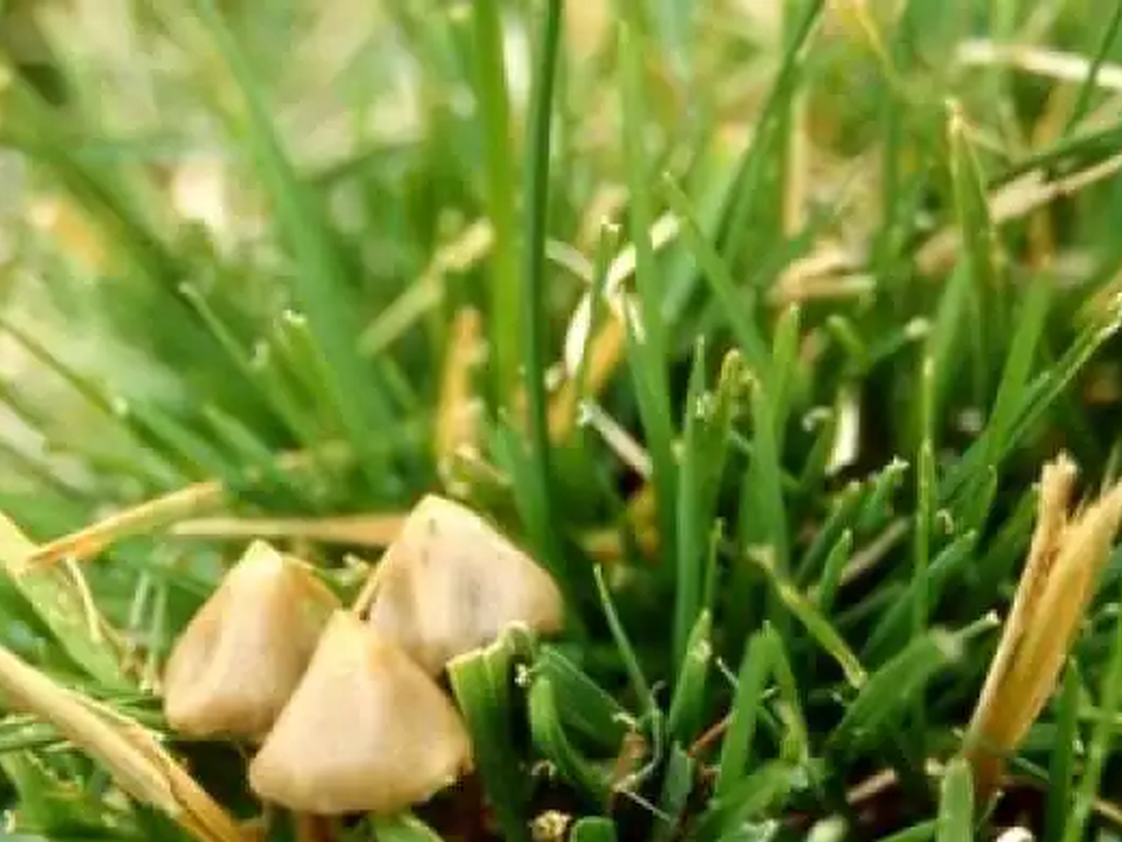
Question: I'm wondering whether the mushroom cluster at (x=354, y=664) is less wide than 4 cm.
Answer: Yes.

